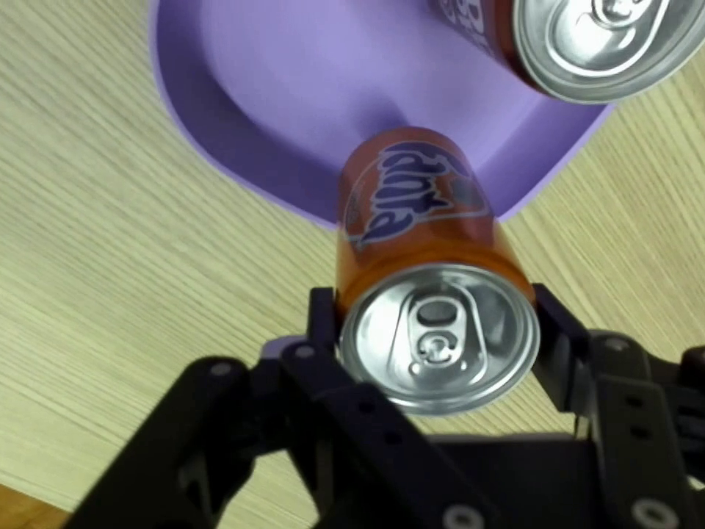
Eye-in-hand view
**Question:** If I'm looking through this camera, how far away is the surface at (231, 45)? (in cm) Round it. Write numbers in words.
**Answer:** Twenty-three centimetres

**Question:** Give me the direct distance from the purple tray at (311, 58) to the orange Fanta can at (416, 198). (in cm) Round it. Write numbers in words.
**Answer:** Eleven centimetres

**Question:** Checking: how far is the purple tray at (311, 58) from my camera right now? (in cm) Round it. Write numbers in words.
**Answer:** Twenty-three centimetres

**Question:** Judging by depth only, is the surface at (367, 158) nearer to the viewer than the orange Fanta can at (416, 198)? Yes or no?
**Answer:** No

**Question:** What's the depth to the surface at (145, 256)? (in cm) Round it. Write numbers in words.
**Answer:** Twenty-nine centimetres

**Question:** What's the camera's distance to the surface at (632, 313)? (in cm) Round it. Write numbers in words.
**Answer:** Thirty-five centimetres

**Question:** How far off is the surface at (449, 363) from whoever took this picture? (in cm) Round it. Write numbers in words.
**Answer:** Fifteen centimetres

**Question:** the surface at (551, 383) further than 8 centimetres from cam
Yes or no?
**Answer:** Yes

